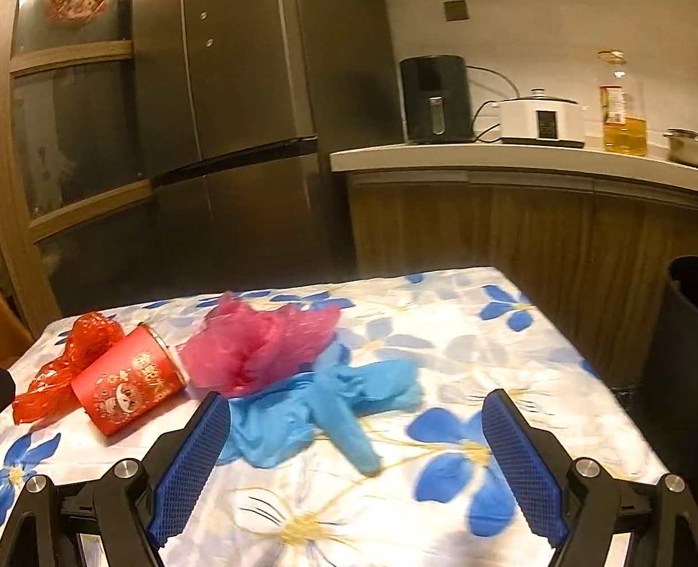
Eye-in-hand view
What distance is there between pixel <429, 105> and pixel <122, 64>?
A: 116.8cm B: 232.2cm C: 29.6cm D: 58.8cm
A
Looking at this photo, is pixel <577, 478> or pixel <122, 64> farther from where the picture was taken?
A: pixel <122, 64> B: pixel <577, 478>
A
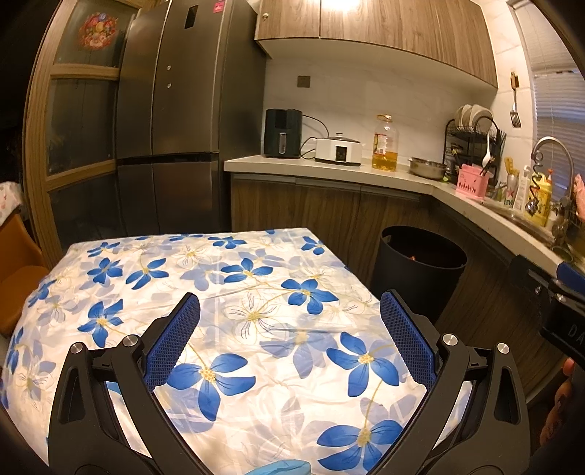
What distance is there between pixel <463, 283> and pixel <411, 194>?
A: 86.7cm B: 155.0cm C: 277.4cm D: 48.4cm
D
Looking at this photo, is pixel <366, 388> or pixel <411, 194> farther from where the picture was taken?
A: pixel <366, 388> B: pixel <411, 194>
B
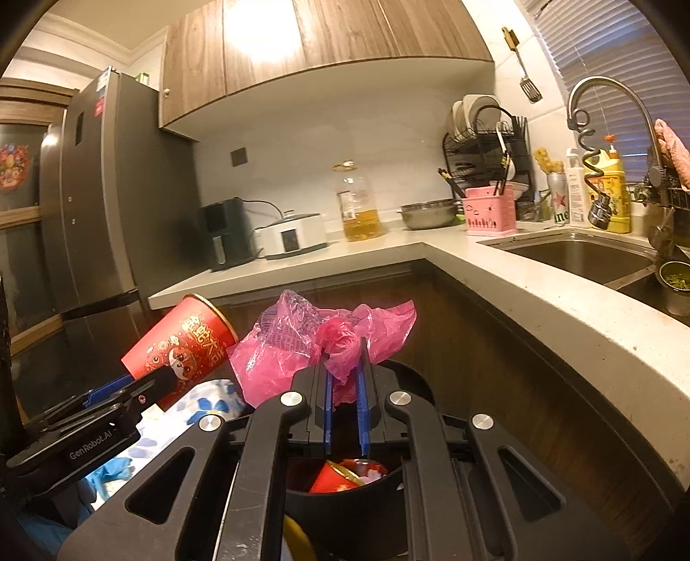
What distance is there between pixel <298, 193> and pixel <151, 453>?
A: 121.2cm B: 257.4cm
A
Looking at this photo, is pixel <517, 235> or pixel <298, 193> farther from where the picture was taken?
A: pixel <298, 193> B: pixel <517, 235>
A
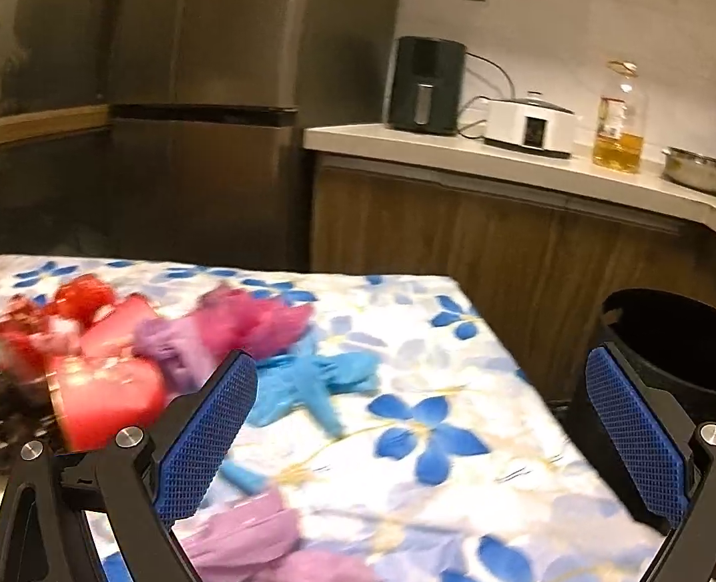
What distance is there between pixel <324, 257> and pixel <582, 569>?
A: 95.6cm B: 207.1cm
A
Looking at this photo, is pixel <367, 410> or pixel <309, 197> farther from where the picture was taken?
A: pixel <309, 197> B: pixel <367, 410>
A
